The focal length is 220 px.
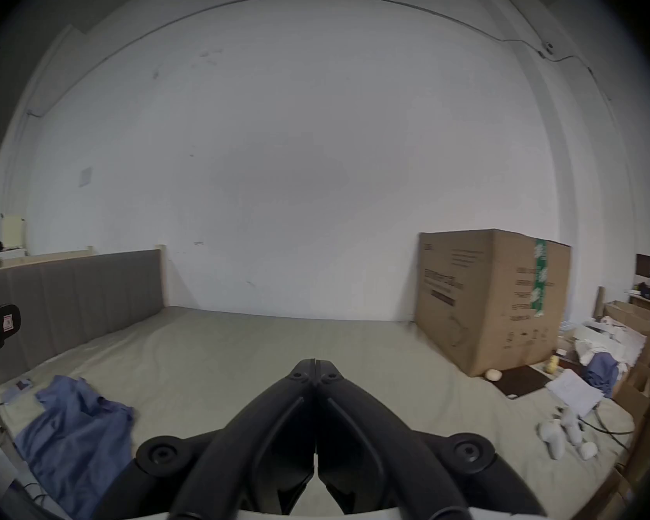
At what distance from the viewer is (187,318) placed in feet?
3.250

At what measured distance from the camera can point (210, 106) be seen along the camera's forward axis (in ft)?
3.563

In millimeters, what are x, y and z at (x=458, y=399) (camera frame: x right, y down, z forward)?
(390, 392, 477)

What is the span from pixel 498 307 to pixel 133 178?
2123mm

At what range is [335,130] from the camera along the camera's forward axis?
1118mm

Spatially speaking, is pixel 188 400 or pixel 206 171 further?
pixel 206 171

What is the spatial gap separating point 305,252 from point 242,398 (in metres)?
0.811

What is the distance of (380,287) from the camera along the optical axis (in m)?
1.193

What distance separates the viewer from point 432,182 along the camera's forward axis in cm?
114.3

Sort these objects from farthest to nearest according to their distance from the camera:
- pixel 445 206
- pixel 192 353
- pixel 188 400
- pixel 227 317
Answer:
pixel 445 206
pixel 227 317
pixel 192 353
pixel 188 400

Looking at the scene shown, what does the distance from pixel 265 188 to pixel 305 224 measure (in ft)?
0.991

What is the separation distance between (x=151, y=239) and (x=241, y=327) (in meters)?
0.893

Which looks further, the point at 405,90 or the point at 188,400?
the point at 405,90

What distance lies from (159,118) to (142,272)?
112.2cm

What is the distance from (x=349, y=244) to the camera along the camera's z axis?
117.3cm

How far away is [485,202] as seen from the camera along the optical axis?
1.142 meters

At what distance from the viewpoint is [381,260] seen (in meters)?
1.182

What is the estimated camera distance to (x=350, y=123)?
43.90 inches

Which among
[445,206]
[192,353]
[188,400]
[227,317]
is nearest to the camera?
[188,400]

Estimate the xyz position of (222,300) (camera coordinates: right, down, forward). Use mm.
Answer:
(-596, 236, 1189)

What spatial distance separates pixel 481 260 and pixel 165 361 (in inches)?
44.12

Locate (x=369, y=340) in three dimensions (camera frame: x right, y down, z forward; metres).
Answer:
(0.195, 0.349, 0.912)

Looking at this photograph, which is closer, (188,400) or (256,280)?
(188,400)
